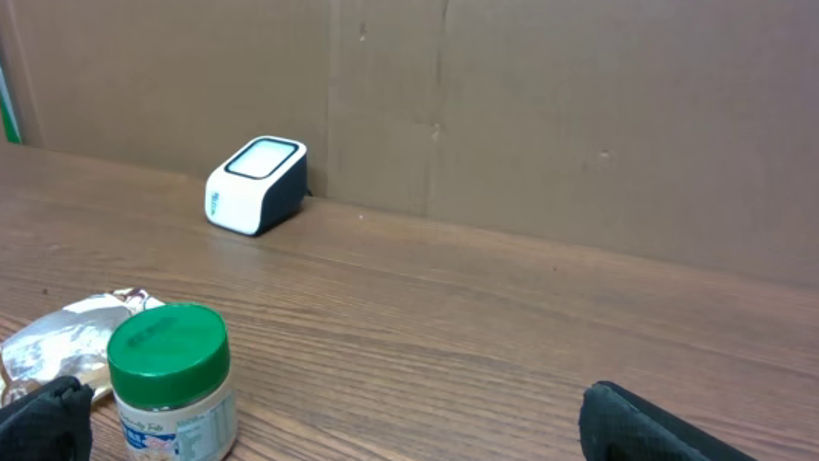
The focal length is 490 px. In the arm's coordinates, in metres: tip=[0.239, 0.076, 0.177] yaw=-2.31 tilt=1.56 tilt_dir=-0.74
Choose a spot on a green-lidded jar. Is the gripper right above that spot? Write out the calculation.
Green-lidded jar: pixel (168, 352)
Spot straight below the gripper: below the image
Gap right in the image ~ -0.096 m
Gap up in the image ~ 0.140 m
Image right, in the arm's axes = (cos(yaw), sin(yaw)) = (cos(-2.31), sin(-2.31)) = (-0.674, -0.739)
Image up, in the arm's axes = (-sin(yaw), cos(yaw)) = (0.739, -0.674)
Move = gap right * image right + gap up * image up = -0.096 * (-0.674, -0.739) + 0.140 * (0.739, -0.674) = (0.168, -0.023) m
Target = tip + move = (0.239, 0.076) + (0.168, -0.023) = (0.407, 0.053) m
Distance to move = sqrt(0.168**2 + (-0.023)**2) = 0.170 m
Lined up (within 0.02 m)? 0.170 >= 0.02, so no
